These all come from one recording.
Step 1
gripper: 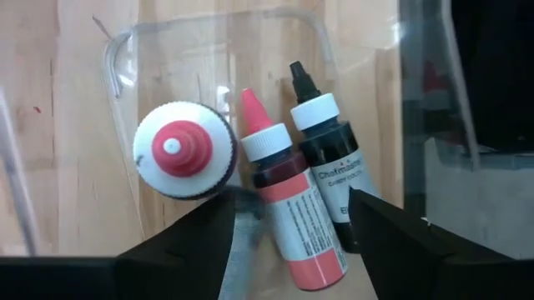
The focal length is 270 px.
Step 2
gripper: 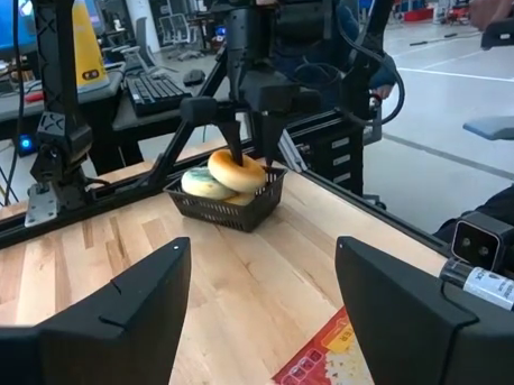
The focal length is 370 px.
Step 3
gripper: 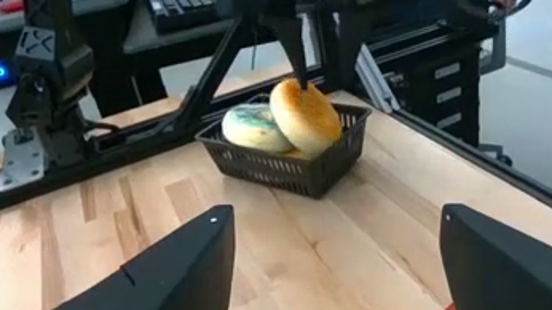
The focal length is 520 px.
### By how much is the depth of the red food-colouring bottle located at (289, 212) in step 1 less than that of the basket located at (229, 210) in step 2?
34.9 centimetres

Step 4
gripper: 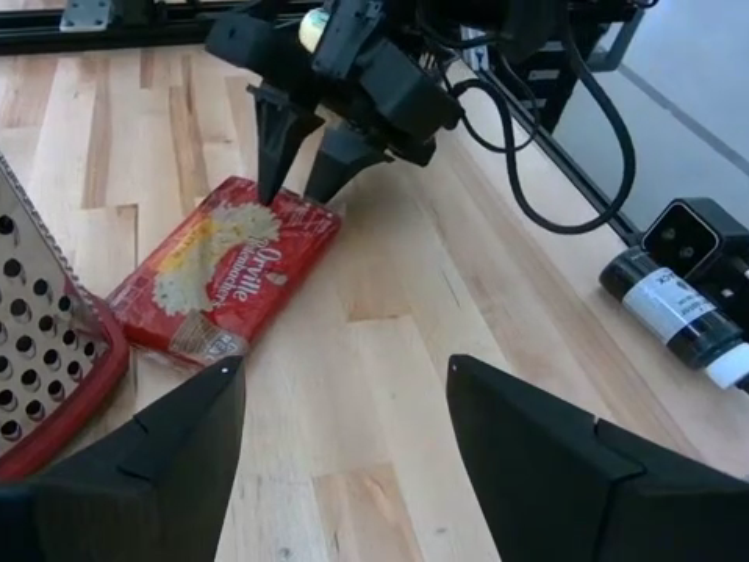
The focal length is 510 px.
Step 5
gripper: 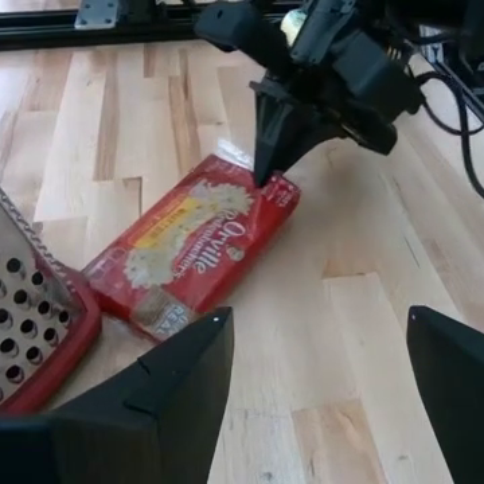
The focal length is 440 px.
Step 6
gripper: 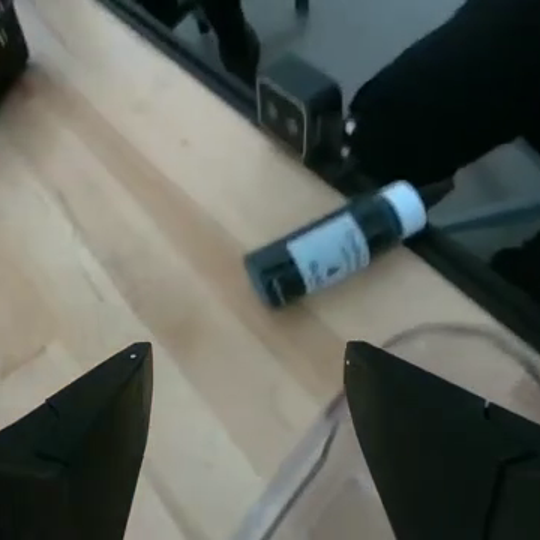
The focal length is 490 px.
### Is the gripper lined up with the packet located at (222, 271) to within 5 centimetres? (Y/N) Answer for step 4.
N

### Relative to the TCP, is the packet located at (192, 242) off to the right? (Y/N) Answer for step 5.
N

